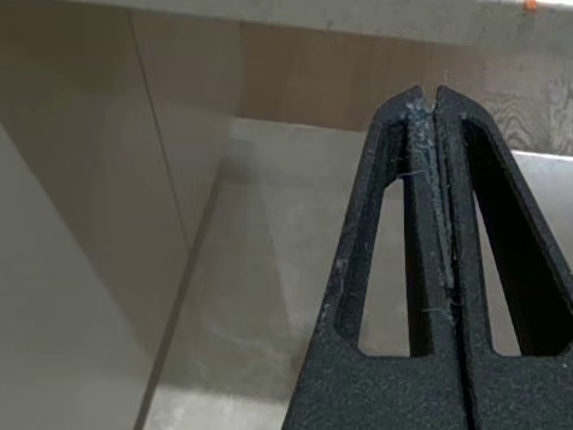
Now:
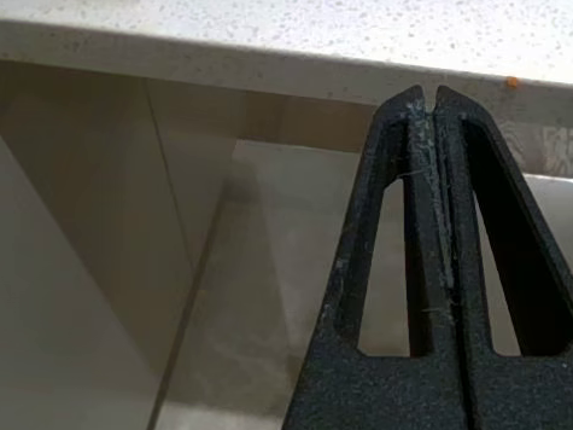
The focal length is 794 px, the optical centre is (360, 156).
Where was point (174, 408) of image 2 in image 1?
[168, 391]
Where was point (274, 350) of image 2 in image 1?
[272, 331]
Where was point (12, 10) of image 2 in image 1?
out of view
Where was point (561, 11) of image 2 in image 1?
out of view
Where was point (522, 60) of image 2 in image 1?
out of view
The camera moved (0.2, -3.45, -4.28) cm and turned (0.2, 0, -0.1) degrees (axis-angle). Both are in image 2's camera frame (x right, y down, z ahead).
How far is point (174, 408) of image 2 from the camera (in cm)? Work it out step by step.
In image 1: (168, 391)
Lens distortion: small
Corrected for the turn = (168, 391) rotated by (-0.2, 0, 0.1) degrees = (167, 394)
Disparity in y = 394 − 408 = -14 px
Pixels from centre = 394 − 156 = 238 px
Depth = (focal length × move down − pixels from centre × move ahead) / disparity = (794 × (-3.45) − 238 × (-4.28)) / (-14) = (-2739.3 − (-1018.64)) / (-14) = -1720.66 / (-14) = 122.9 cm
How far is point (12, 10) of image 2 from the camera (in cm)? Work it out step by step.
In image 1: out of view, so can't triangulate
Depth ≈ 48.0 cm
